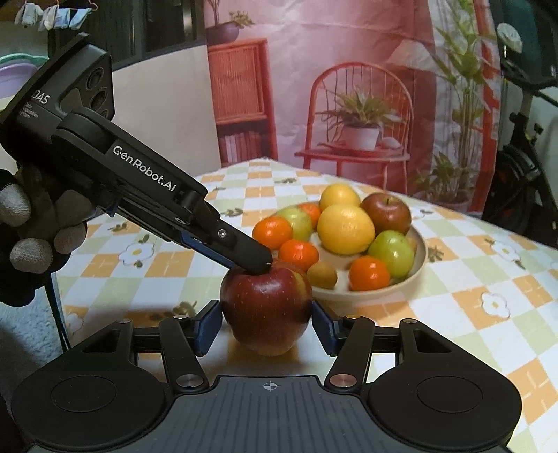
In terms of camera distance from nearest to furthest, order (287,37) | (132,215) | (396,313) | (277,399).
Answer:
1. (277,399)
2. (132,215)
3. (396,313)
4. (287,37)

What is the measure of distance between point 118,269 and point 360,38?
97.8cm

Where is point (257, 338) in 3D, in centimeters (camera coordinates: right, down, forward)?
(-0.5, 4.8, 12.6)

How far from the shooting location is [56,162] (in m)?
0.102

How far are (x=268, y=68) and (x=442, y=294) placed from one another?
850 mm

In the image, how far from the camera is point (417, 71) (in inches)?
27.19

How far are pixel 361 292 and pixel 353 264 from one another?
3.5cm

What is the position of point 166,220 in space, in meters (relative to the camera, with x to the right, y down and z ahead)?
(-0.053, -0.012, 0.132)

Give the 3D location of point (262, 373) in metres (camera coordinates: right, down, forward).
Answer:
(-0.003, 0.094, 0.171)

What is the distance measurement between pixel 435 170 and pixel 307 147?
22.06 inches

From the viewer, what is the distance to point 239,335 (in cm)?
13.1

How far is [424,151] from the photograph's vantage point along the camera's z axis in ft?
2.822

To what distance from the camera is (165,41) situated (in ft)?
3.313

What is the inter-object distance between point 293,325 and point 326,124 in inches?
34.61

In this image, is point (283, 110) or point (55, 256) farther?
point (283, 110)

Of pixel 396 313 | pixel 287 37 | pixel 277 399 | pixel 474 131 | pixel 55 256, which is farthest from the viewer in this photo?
pixel 474 131

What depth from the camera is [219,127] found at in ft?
2.807

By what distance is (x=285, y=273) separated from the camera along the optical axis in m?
0.131

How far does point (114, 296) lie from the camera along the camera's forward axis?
0.834ft

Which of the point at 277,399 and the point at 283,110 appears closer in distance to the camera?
the point at 277,399

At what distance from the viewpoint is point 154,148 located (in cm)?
119.1

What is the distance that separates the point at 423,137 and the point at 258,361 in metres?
1.032

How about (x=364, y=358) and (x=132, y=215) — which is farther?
(x=132, y=215)
